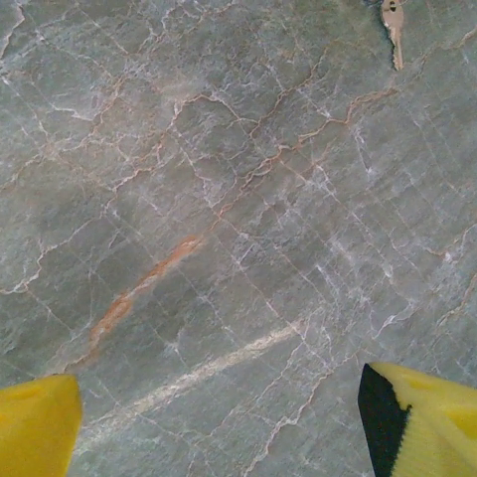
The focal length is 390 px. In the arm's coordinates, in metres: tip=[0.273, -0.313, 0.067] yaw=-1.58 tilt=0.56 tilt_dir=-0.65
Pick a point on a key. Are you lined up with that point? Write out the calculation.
Key: pixel (392, 20)
Spot straight below the gripper: (169, 332)
Offset right in the picture ~ 0.101 m
Offset up in the picture ~ 0.129 m
Picture right, in the arm's axes = (cos(yaw), sin(yaw)) = (cos(-1.58), sin(-1.58)) = (-0.009, -1.000)
Picture up, in the arm's axes = (-sin(yaw), cos(yaw)) = (1.000, -0.009)
Move = offset right * picture right + offset up * picture up = 0.101 * (-0.009, -1.000) + 0.129 * (1.000, -0.009) = (0.128, -0.102) m
Goal = tip + move = (0.273, -0.313) + (0.128, -0.102) = (0.401, -0.415) m
Length of the move = sqrt(0.128**2 + (-0.102)**2) = 0.164 m
Lined up (within 0.02 m)? 0.164 >= 0.02, so no
